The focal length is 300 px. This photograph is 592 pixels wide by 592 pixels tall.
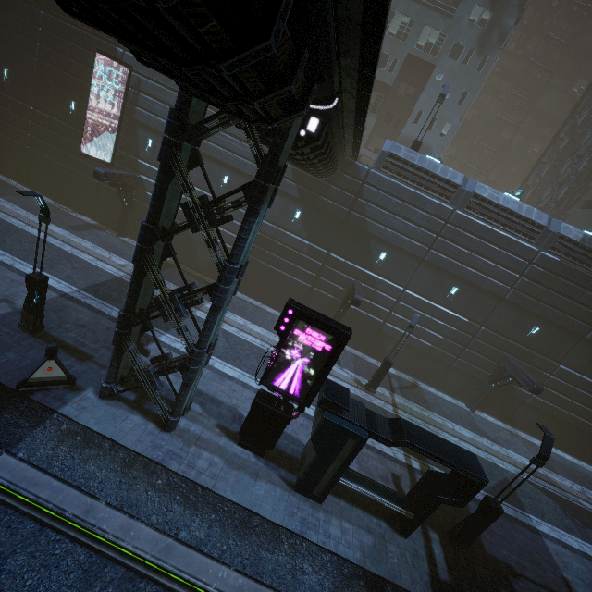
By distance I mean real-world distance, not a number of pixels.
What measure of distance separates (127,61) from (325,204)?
52.9ft

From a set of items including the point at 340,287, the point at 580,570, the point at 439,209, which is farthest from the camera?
the point at 340,287

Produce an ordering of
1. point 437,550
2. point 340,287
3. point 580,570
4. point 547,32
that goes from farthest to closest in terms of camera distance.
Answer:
point 547,32 → point 340,287 → point 580,570 → point 437,550

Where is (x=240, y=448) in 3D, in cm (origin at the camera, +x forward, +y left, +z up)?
(1116, 211, -574)

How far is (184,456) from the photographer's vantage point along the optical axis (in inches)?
393

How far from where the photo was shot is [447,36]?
27.6 metres

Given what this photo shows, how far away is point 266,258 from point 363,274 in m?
7.18

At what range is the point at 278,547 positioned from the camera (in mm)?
9250

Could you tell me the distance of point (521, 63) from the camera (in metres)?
47.1

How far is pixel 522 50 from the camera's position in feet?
150

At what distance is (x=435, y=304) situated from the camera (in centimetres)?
2097

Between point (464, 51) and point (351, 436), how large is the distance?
35.7 metres

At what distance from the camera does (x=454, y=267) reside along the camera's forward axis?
20.0 metres

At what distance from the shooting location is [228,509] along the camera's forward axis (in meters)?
9.38

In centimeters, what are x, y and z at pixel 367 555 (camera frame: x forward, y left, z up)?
(967, -234, -848)

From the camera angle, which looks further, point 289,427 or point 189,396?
point 289,427

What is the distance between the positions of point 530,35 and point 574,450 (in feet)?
191

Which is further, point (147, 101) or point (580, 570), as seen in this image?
point (147, 101)

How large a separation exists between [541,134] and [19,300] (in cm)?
6987

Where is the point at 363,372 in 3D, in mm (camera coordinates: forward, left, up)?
(20422, -4627, -5265)

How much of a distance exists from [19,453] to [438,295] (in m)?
22.5

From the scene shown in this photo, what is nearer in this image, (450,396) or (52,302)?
(52,302)

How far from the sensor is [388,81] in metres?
29.4
